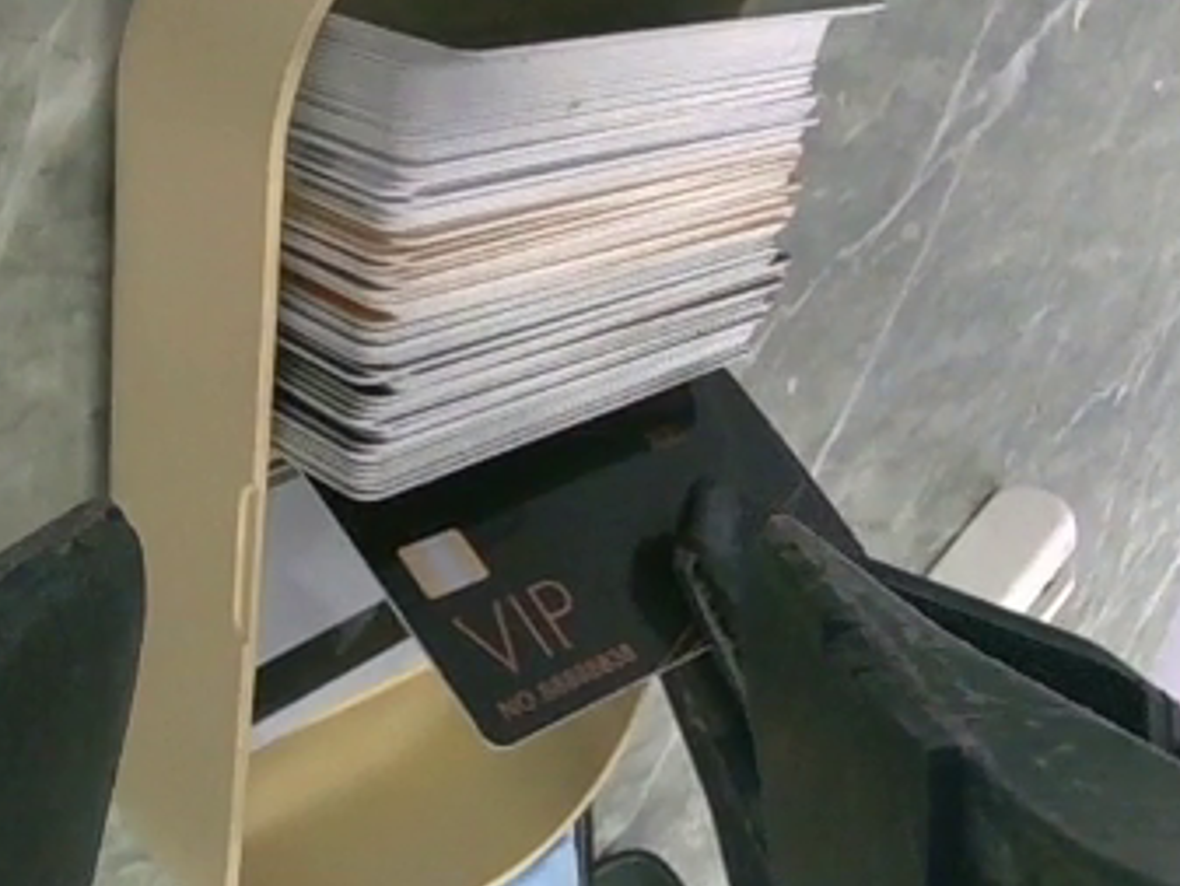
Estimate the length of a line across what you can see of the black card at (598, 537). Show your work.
Real size ≈ 3.6 cm
Endpoints: (551, 439), (660, 666)
Apparent size = √((660 − 551)² + (666 − 439)²) = 252 px
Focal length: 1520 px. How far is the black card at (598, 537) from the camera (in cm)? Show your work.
Depth = focal length × real size / apparent size = 1520 × 3.6 / 252 = 21.7 cm
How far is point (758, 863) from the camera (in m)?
0.218
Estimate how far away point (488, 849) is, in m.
0.300
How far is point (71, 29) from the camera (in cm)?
20.7
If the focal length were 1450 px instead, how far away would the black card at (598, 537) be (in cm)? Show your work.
Depth = focal length × real size / apparent size = 1450 × 3.6 / 252 = 20.7 cm
